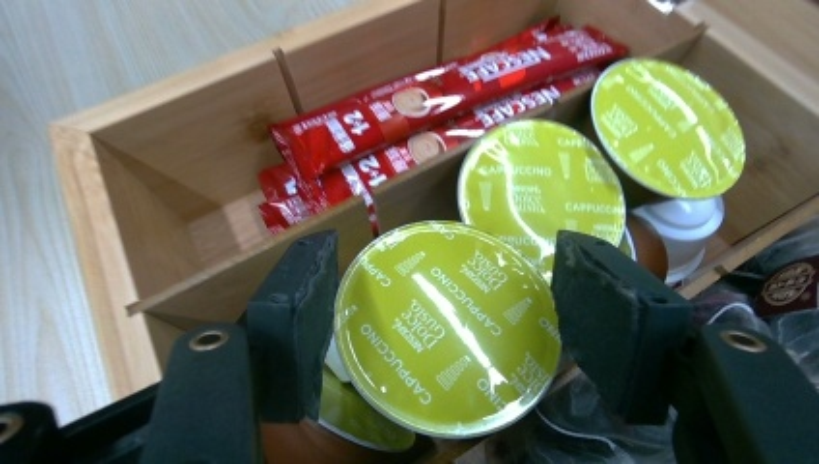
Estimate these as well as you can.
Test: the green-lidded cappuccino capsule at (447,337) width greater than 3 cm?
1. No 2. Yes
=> 2.
